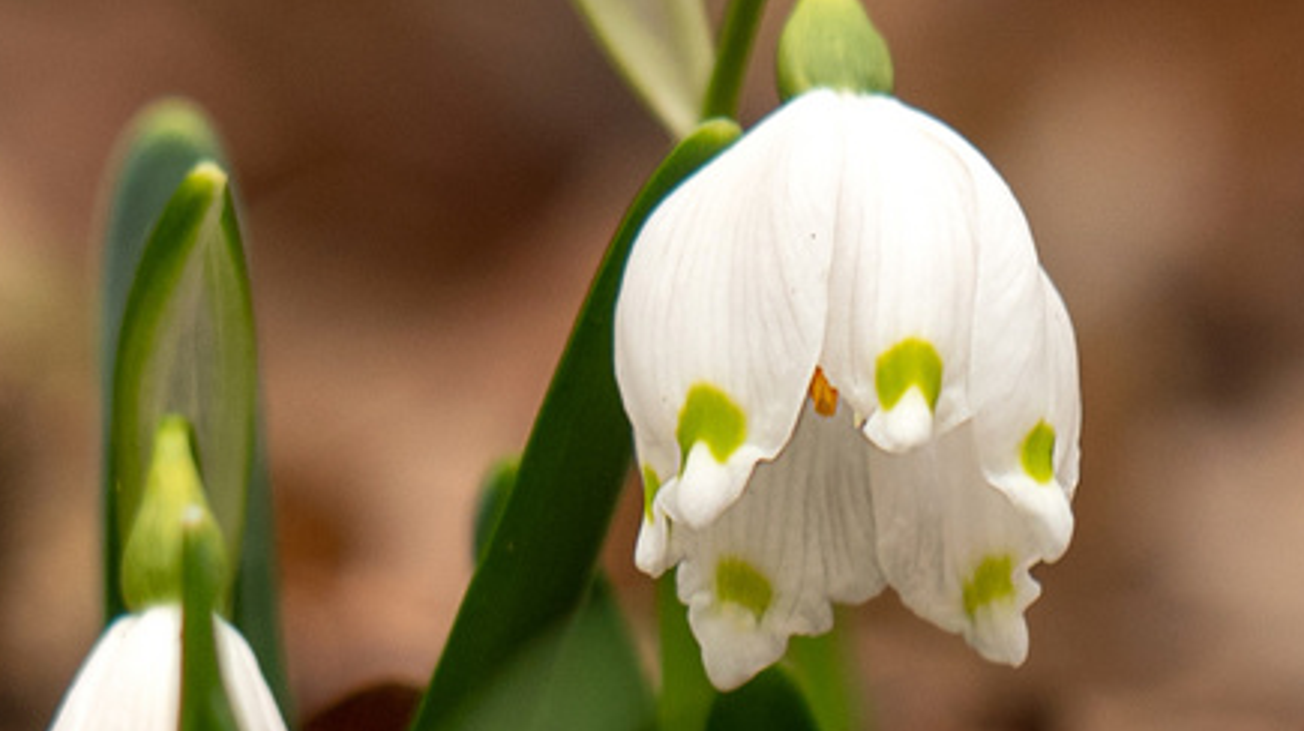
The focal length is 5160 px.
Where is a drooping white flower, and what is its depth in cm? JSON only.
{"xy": [849, 387], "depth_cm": 22.6}
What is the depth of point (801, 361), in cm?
22.4
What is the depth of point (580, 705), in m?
0.244
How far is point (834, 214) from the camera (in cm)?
22.5
